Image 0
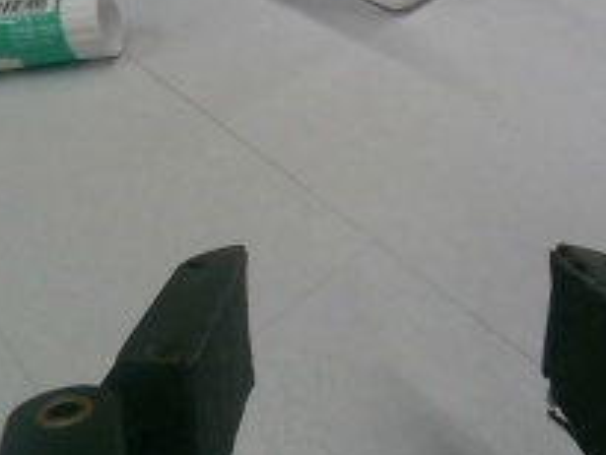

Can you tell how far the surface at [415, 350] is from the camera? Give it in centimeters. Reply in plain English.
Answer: The camera sees the surface at [415, 350] at a depth of 15.4 cm.
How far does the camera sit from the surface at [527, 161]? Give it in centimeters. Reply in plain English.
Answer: The surface at [527, 161] appears at a camera distance of 18.9 cm.
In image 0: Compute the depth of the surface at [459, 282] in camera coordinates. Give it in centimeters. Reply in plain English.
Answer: The z-distance from the camera to the surface at [459, 282] is 16.5 cm.
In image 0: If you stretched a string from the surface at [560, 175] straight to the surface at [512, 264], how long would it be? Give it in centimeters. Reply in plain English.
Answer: From the surface at [560, 175] to the surface at [512, 264] it is 3.6 cm.
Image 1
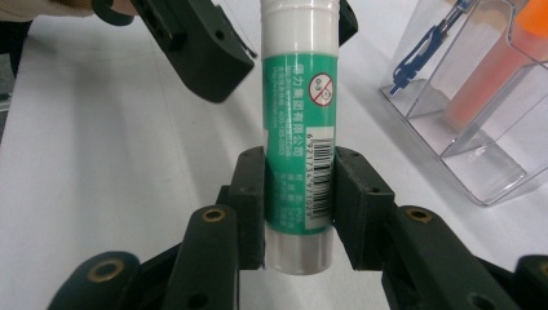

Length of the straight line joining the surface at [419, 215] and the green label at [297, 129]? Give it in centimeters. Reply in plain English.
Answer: The surface at [419, 215] and the green label at [297, 129] sit about 4.0 cm from each other.
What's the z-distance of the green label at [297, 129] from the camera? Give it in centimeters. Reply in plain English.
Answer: In this image, the depth of the green label at [297, 129] is roughly 8.4 cm.
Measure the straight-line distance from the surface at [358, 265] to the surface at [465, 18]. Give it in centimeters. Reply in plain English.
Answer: A string stretched from the surface at [358, 265] to the surface at [465, 18] would measure 16.6 cm.
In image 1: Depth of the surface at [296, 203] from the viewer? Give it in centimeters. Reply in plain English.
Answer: Looking through the camera, the surface at [296, 203] is about 8.8 cm away.
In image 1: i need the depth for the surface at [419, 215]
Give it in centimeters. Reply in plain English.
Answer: The distance between the lens and the surface at [419, 215] is 7.1 cm.
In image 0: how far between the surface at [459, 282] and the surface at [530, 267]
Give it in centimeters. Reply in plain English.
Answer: In the real scene, the surface at [459, 282] and the surface at [530, 267] are separated by 1.9 cm, point to point.
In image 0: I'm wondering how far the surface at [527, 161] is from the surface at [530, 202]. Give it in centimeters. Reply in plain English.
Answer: Between the surface at [530, 202] and the surface at [527, 161], the distance is 1.7 cm.
